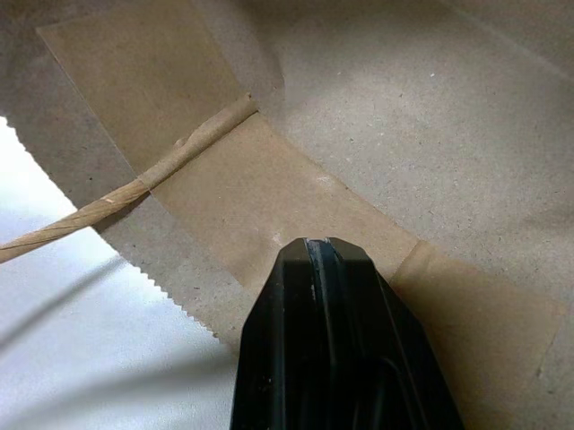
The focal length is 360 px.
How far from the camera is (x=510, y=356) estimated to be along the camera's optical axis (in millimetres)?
84

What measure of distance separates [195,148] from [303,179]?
0.036 metres

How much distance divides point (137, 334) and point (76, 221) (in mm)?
38

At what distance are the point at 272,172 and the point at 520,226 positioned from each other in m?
0.073

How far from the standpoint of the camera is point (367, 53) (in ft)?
0.394

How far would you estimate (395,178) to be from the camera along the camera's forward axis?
11.1cm

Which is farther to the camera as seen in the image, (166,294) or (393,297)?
(166,294)

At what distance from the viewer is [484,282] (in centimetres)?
9.5

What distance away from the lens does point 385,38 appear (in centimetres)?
12.0

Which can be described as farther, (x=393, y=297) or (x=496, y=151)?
(x=496, y=151)

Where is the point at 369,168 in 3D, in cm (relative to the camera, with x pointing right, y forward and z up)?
(2.8, 11.4, 1.5)

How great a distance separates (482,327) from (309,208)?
2.19 inches

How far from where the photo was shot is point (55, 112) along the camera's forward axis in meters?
0.109

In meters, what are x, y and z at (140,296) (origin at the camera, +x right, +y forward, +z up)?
(-0.041, 0.103, -0.024)

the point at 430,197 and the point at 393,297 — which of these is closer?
the point at 393,297

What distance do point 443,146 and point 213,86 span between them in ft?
0.255

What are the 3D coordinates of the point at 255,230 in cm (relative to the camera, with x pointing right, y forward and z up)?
(-0.8, 10.6, -0.5)

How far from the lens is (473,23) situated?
11.7 centimetres

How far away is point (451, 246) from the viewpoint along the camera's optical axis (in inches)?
4.00

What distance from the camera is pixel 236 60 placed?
0.123 meters
